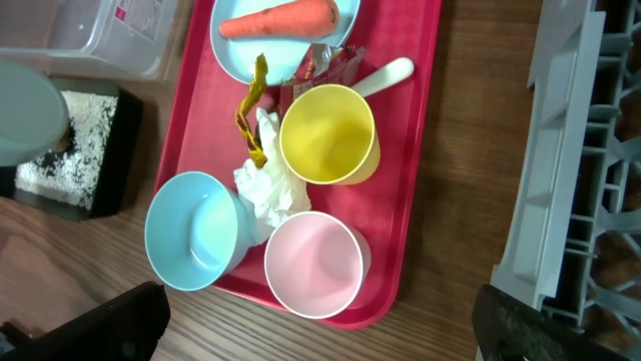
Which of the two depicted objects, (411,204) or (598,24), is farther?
(411,204)

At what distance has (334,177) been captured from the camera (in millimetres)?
303

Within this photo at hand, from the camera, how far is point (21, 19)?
543 mm

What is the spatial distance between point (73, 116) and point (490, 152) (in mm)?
568

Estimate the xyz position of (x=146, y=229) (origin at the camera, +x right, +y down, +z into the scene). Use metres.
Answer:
(-0.181, 0.052, 0.344)

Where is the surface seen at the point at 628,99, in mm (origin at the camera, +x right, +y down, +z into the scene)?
(237, -61, 245)

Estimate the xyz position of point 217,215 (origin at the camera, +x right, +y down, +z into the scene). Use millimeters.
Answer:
(-113, 40, 371)

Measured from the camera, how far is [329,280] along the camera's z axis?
0.297m

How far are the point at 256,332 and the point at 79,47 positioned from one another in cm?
52.0

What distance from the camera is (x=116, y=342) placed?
0.074 meters

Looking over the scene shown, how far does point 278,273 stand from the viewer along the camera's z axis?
0.843ft

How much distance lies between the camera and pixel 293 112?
0.850 ft

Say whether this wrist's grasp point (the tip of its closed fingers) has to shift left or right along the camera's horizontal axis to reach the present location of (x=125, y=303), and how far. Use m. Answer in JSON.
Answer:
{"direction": "left", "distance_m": 0.045}

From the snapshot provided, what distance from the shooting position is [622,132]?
0.804 feet

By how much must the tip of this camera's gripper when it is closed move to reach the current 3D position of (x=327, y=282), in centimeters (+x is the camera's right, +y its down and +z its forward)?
(0.9, 5.8, 19.8)

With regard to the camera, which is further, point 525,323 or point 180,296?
point 180,296

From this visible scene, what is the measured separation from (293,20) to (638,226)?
1.051 ft

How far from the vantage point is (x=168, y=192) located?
1.139 feet

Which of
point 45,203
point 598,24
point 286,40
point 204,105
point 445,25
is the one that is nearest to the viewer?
point 598,24

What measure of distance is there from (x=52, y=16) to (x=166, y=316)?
2.279 ft

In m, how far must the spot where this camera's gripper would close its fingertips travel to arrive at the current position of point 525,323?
0.052

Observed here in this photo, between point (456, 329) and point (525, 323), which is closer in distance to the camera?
point (525, 323)

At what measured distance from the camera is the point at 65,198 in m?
0.472

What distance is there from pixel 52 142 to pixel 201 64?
0.607 ft

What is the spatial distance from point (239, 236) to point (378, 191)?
13.7cm

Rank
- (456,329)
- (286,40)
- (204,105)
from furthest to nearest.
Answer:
(204,105) > (286,40) > (456,329)

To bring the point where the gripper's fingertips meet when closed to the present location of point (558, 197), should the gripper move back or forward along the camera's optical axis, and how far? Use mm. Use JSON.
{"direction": "forward", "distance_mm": 80}
